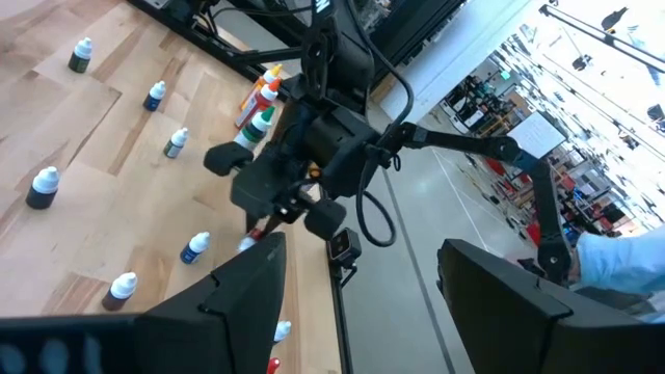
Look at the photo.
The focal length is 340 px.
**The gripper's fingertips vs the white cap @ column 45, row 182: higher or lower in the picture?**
Lower.

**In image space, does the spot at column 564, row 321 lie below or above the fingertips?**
Below.

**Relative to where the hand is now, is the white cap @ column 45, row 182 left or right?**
Left.

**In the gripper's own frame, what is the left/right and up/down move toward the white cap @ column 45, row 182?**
Left by 26.3 centimeters; down by 3.7 centimeters.

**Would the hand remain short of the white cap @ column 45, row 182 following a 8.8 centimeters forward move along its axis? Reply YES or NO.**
YES.

